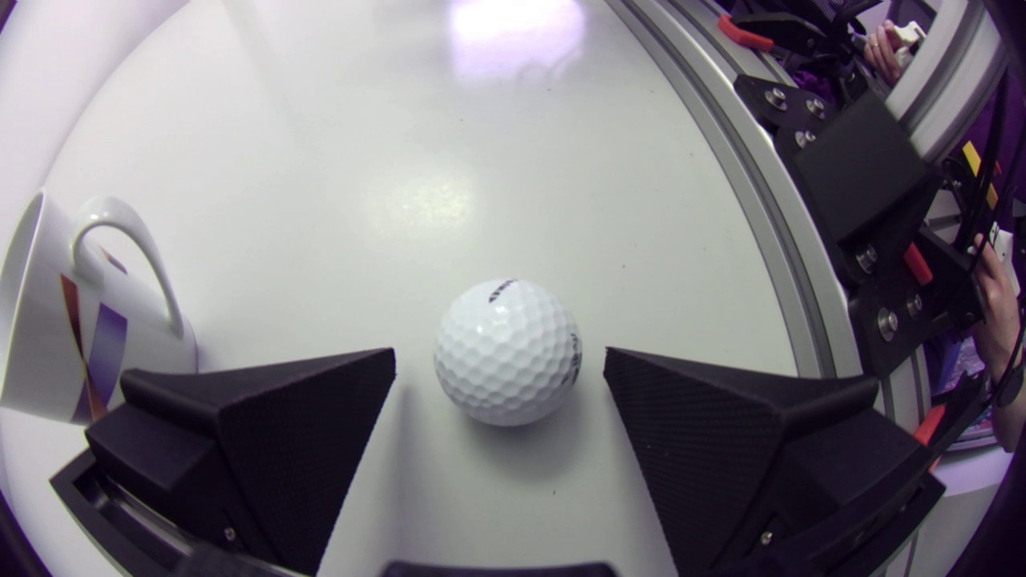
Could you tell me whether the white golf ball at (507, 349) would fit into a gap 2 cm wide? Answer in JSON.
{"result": false}
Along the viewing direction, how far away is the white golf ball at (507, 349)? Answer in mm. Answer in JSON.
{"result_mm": 88}
